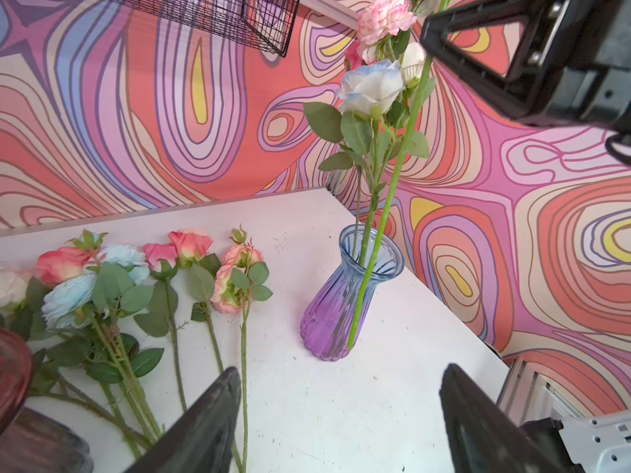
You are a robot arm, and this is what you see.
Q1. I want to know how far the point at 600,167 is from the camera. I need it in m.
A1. 0.441 m

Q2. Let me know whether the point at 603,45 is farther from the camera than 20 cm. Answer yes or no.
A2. no

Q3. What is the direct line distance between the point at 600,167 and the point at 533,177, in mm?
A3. 102 mm

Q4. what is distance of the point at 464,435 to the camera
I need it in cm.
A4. 7.8 cm

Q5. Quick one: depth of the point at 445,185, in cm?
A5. 66.8 cm

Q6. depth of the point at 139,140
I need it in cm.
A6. 54.5 cm

